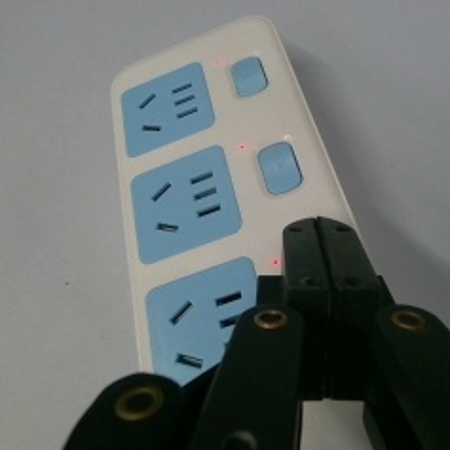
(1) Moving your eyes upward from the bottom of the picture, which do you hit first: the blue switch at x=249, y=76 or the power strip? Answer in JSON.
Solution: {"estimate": "the power strip"}
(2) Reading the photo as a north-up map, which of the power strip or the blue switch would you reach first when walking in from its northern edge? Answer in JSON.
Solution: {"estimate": "the blue switch"}
